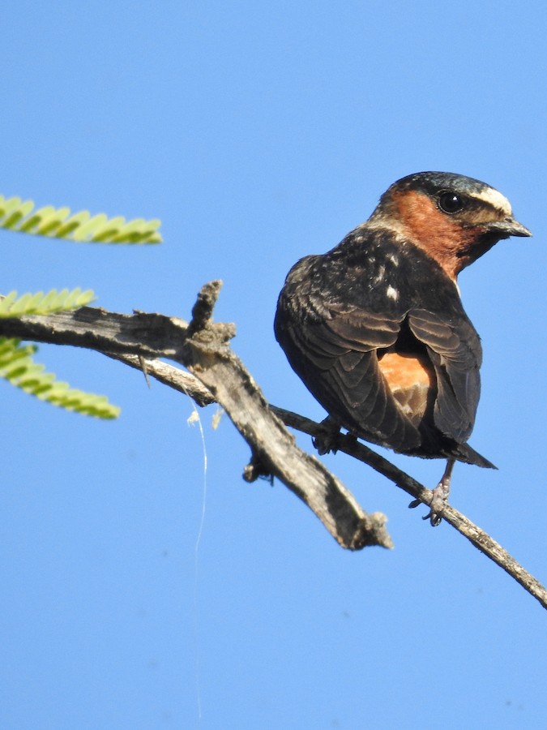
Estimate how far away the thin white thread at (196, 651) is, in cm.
377.0
